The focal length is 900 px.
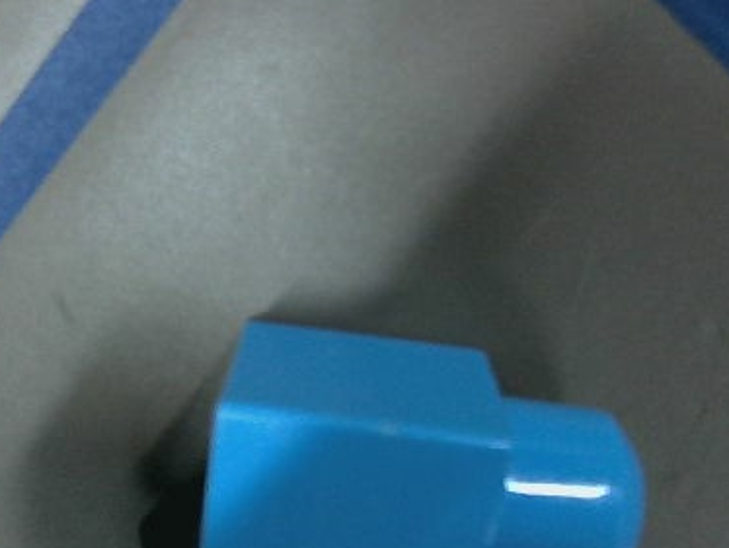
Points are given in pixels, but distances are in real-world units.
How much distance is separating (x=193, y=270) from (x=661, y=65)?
7.4 centimetres

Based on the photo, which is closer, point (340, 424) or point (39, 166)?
point (340, 424)

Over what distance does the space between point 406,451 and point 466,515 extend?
12 mm

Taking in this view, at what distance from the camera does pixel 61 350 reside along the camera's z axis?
14.2cm

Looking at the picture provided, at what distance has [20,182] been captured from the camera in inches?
5.28

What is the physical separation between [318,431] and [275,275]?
0.116 ft

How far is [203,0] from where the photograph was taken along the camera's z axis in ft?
0.417

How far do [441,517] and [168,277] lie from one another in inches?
2.21

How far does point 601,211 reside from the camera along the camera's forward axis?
0.136 metres

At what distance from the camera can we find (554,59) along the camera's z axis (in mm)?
130

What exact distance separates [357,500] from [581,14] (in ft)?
0.238

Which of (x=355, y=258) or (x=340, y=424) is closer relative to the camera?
(x=340, y=424)

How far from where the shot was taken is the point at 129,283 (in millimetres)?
139

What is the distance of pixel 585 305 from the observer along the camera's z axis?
0.141m

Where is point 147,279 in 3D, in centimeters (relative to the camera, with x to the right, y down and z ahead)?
(-3.4, 0.1, 13.9)

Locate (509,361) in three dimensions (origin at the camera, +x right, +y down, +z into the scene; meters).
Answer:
(0.023, 0.014, 0.143)

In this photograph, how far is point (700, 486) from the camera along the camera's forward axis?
15.0cm

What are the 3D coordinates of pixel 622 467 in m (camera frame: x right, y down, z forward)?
(0.035, 0.026, 0.126)

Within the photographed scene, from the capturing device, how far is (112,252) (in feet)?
0.451

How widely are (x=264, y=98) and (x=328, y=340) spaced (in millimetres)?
36
